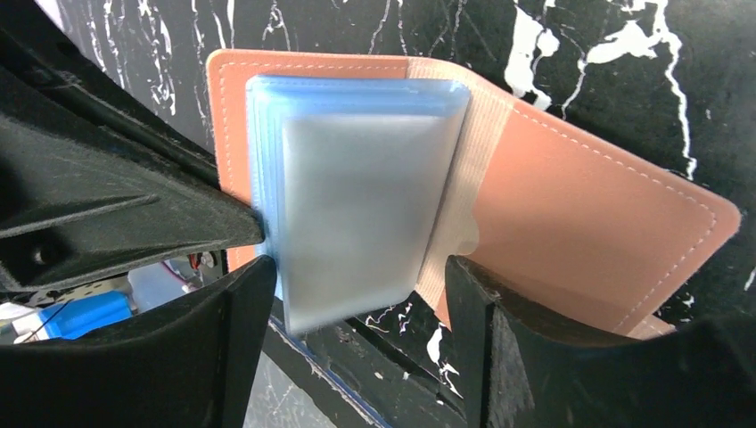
Prompt: On which side, left or right, of the fingers is the tan cover at (571,216)?
1. left 2. right
Response: 2.

Prompt: Hey, is the card holder at (353,138) within 0.08 m of your fingertips right now?
1. Yes 2. No
Response: 1.

